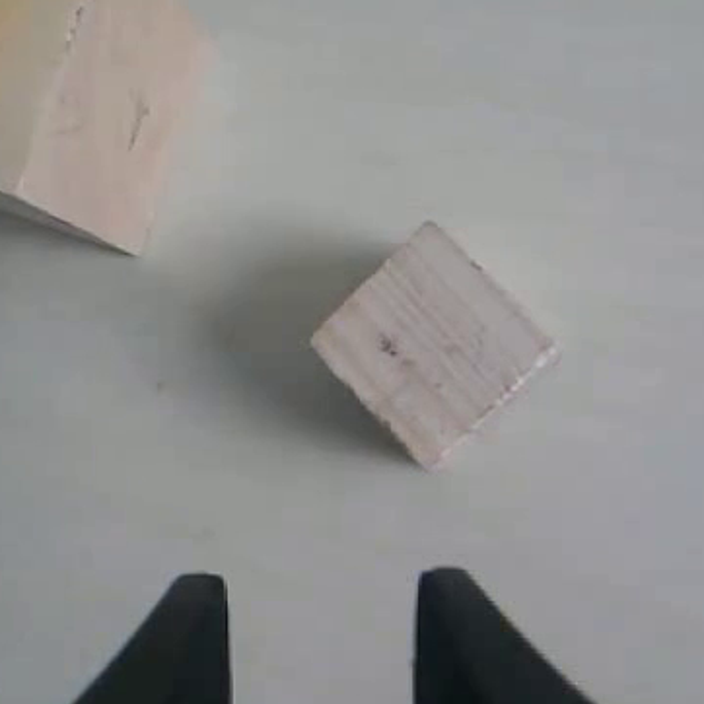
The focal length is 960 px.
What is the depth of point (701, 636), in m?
0.288
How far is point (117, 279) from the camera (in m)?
0.342
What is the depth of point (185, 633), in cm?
9.9
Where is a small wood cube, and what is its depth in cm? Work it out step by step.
Position in the image: (432, 345)
Edge pixels: (370, 279), (493, 409)
Span in pixels = √((493 − 370)² + (409 − 279)²) = 179 px
Actual span ≈ 5.0 cm
Distance from the camera = focal length × actual span / span in pixels = 960 × 5.0 / 179 = 26.8 cm
